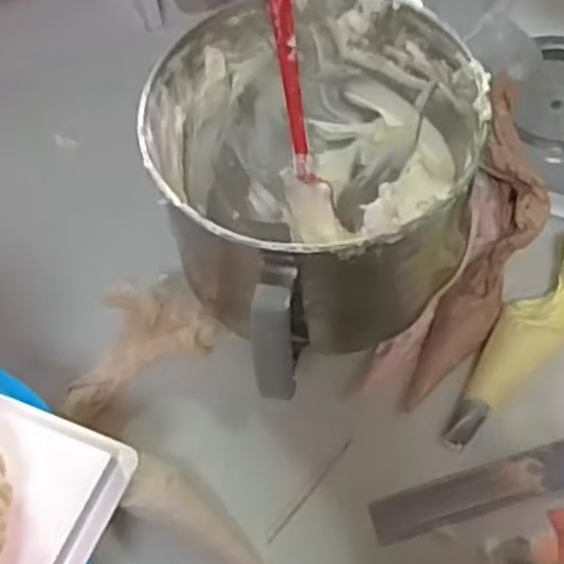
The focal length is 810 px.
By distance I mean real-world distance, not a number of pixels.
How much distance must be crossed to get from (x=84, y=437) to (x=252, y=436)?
18.3 cm

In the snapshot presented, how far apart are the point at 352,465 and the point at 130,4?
556mm

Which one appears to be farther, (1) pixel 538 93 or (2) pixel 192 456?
(1) pixel 538 93

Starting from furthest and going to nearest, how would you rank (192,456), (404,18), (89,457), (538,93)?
(538,93), (192,456), (404,18), (89,457)

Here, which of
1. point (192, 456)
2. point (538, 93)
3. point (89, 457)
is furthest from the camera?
point (538, 93)

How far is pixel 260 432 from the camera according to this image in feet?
2.13

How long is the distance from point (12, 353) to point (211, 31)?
34.8 cm

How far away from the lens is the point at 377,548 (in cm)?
58.6

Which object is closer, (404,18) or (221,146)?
(404,18)

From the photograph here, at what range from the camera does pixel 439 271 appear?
23.61 inches

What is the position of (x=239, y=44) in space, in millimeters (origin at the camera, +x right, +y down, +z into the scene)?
(-31, -176, 598)

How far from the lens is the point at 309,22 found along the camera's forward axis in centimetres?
60.7

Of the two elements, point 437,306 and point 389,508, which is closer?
point 389,508

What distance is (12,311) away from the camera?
0.76 m

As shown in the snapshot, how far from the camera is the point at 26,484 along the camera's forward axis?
1.584 feet

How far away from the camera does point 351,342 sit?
0.61 meters

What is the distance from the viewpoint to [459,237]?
0.59 metres

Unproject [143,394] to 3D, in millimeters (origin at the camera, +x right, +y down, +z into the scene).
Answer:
(-107, 87, 633)

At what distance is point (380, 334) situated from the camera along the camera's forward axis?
615 millimetres

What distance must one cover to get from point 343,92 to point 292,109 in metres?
0.07

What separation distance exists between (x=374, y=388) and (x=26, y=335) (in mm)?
329

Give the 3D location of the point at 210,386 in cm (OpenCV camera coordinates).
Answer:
(-5.7, 8.4, 65.0)

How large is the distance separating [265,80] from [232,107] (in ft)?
0.12
